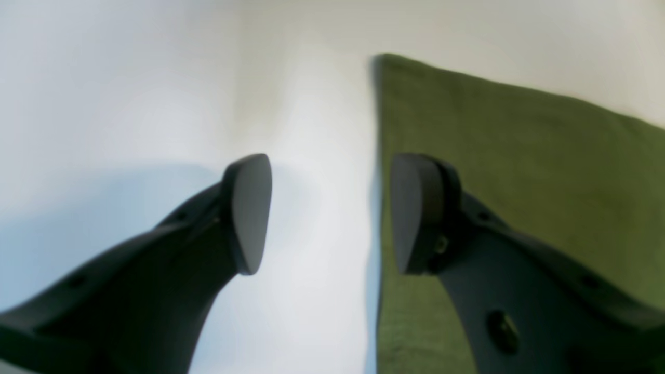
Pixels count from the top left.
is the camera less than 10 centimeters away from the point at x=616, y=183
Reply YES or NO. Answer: NO
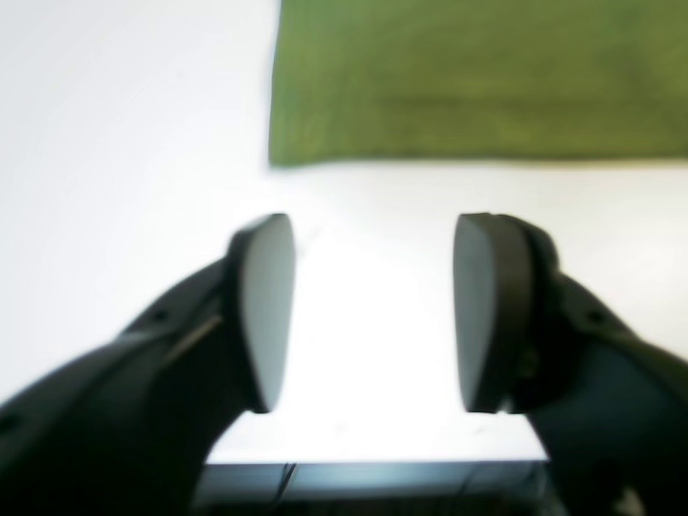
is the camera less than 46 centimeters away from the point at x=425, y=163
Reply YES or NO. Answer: YES
